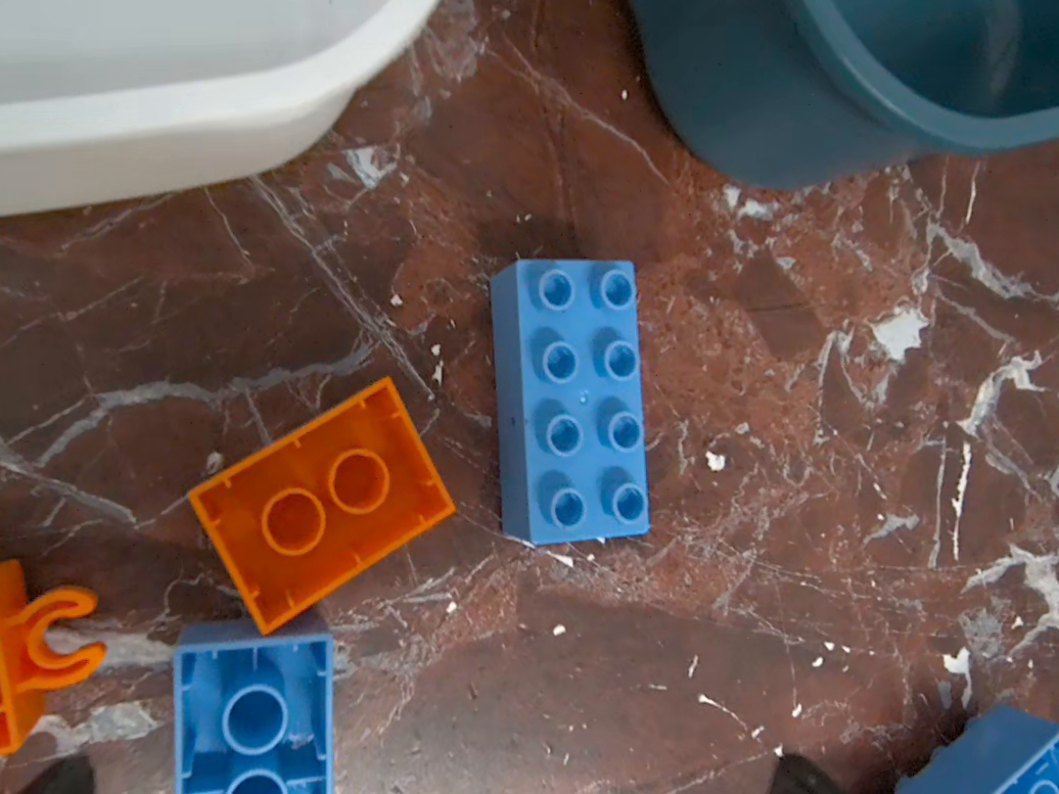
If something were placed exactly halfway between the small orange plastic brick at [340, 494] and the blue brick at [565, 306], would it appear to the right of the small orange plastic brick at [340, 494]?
yes

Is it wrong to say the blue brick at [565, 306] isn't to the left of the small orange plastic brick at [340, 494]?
no

